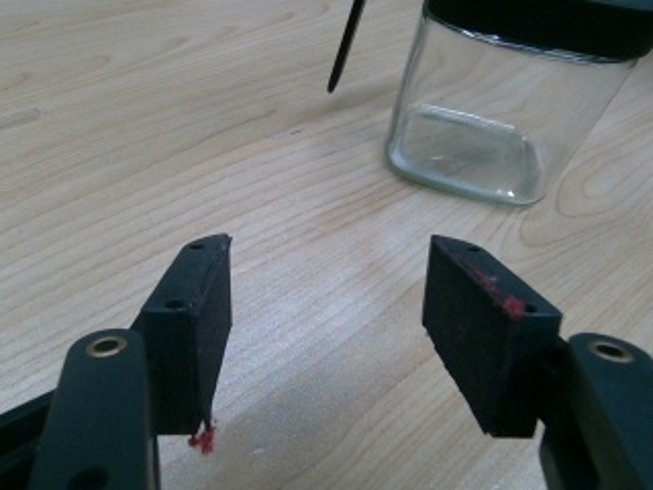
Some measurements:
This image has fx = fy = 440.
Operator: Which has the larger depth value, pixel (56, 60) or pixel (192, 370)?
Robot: pixel (56, 60)
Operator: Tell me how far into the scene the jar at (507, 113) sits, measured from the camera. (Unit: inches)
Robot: 7
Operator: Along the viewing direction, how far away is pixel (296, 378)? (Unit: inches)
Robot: 5
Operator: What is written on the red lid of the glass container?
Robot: The lid is black, not red.
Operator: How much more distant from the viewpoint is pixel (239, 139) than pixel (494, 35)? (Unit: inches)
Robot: 2
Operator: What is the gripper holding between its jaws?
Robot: Nothing, the jaws are open and empty.
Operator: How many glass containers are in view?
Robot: There is one glass container.
